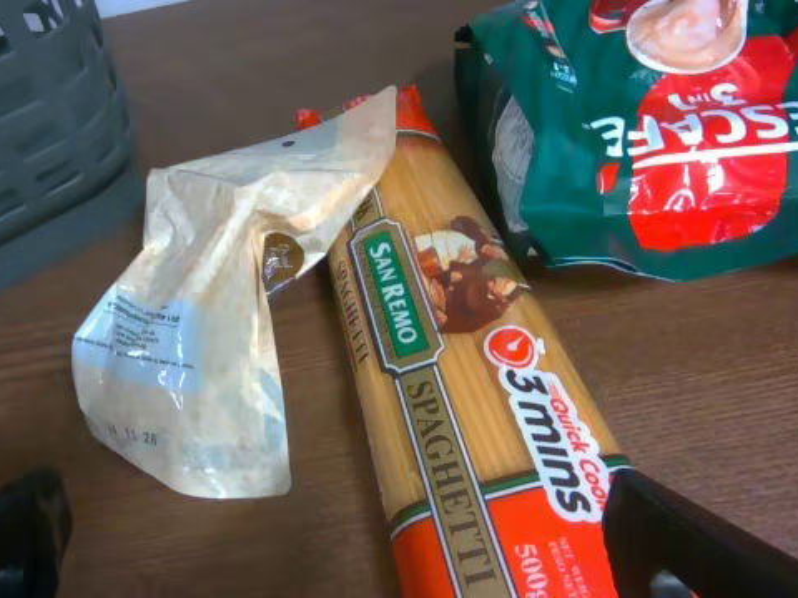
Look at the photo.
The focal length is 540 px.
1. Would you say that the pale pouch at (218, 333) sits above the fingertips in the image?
yes
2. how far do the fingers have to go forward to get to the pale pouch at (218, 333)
approx. 11.6 cm
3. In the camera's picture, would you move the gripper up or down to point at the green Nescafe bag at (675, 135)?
up
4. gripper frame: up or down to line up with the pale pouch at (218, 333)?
down
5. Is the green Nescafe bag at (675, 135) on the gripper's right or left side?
right
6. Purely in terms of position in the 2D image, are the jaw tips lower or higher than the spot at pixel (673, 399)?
lower
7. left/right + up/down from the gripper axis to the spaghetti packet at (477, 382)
5.1 cm right, then 3.9 cm down
